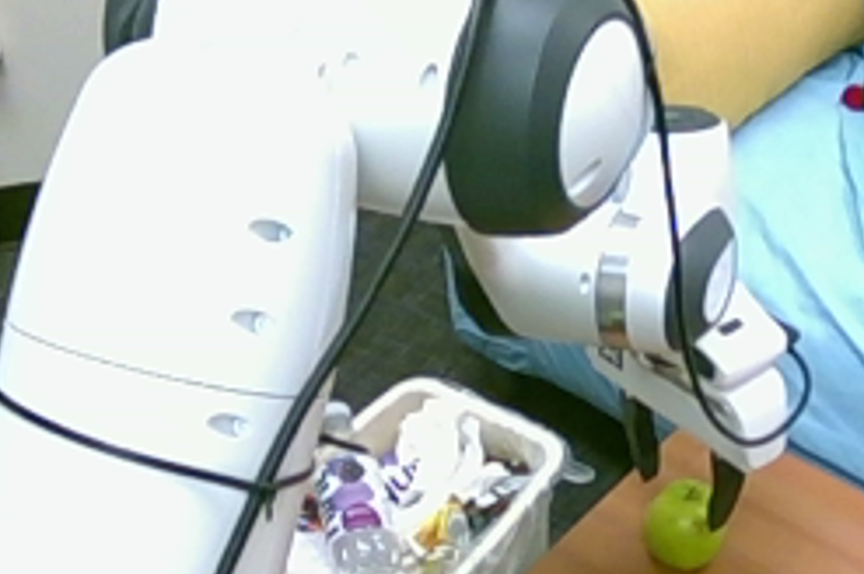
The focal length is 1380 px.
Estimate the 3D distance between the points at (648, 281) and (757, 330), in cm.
14.9
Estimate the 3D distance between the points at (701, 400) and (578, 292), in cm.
18.3
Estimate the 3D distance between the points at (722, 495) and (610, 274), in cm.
27.4
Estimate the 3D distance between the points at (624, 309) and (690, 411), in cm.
18.6
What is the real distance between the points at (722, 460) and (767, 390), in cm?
8.3
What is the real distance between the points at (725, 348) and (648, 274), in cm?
12.9
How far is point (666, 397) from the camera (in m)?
1.078
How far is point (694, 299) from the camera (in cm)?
88.5
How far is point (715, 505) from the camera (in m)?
1.106
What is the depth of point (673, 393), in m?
1.068
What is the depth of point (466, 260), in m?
0.875
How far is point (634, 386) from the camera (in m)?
1.110
